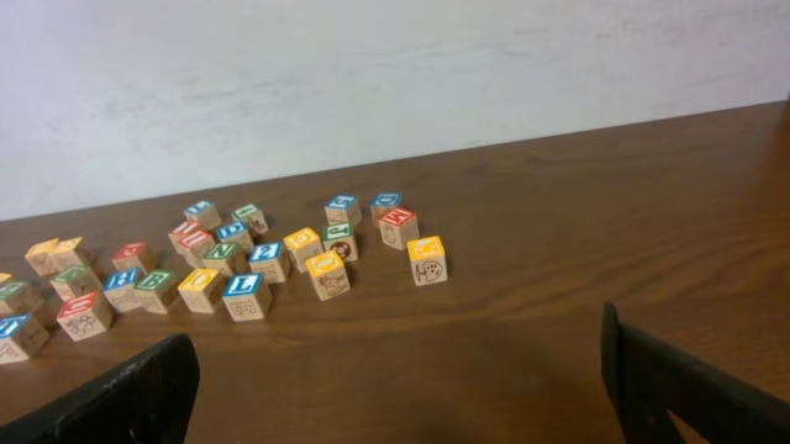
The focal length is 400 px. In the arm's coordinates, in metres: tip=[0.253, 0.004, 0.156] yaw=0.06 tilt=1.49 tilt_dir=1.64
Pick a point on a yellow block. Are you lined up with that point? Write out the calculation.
Yellow block: pixel (426, 248)
Spot straight below the gripper: below the picture
Offset right in the picture ≈ 0.009 m
Offset up in the picture ≈ 0.233 m
Picture right, in the arm's axes = (cos(yaw), sin(yaw)) = (cos(0.06), sin(0.06)) = (0.998, 0.060)
Picture up, in the arm's axes = (-sin(yaw), cos(yaw)) = (-0.060, 0.998)
Move = offset right · picture right + offset up · picture up = 0.009 · (0.998, 0.060) + 0.233 · (-0.060, 0.998) = (-0.005, 0.233) m
New position = tip + move = (0.253, 0.004) + (-0.005, 0.233) = (0.248, 0.237) m
Length of the move = √((-0.005)² + 0.233²) = 0.233 m
Lined up (within 0.02 m)? 0.233 ≥ 0.02, so no
